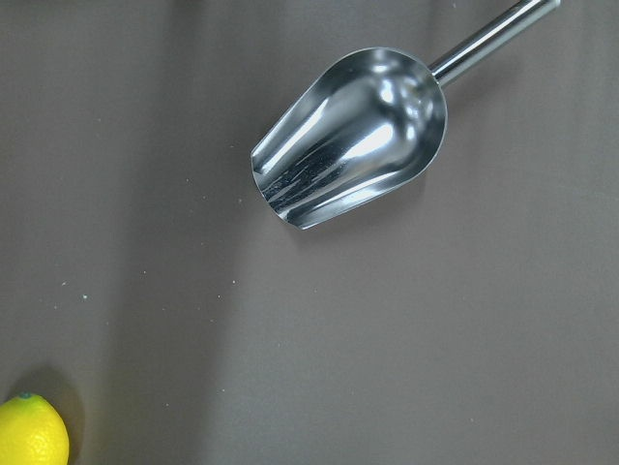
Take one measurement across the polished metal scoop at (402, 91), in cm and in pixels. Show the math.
True span ~ 8.2 cm
Opposite edges: (360, 49), (444, 133)
Span in the image = sqrt((444 - 360)**2 + (133 - 49)**2) = 119 px
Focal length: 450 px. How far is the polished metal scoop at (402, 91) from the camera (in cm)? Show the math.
Distance from the camera = focal length * true span / span in the image = 450 * 8.2 / 119 = 31.0 cm
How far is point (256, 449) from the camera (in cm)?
35.6
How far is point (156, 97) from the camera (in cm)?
34.9
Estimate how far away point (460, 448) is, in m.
0.357
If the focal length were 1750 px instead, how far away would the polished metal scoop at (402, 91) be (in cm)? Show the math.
Distance from the camera = focal length * true span / span in the image = 1750 * 8.2 / 119 = 120.6 cm
